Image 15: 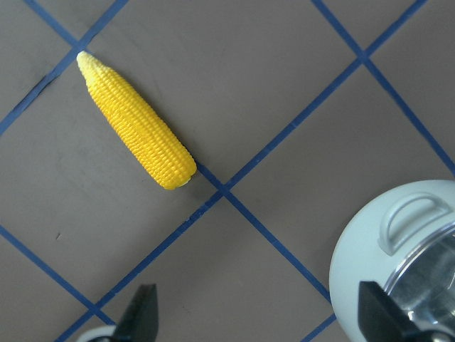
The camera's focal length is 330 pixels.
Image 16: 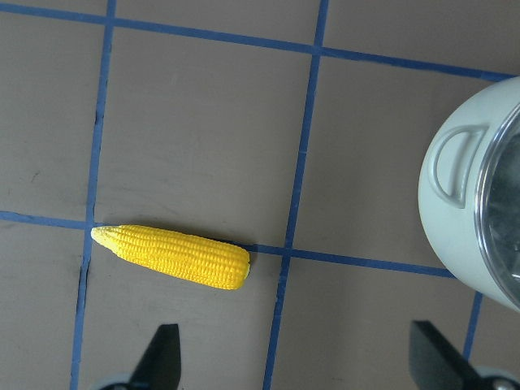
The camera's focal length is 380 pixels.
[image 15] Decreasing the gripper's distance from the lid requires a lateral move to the right.
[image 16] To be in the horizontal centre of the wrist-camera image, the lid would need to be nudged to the left.
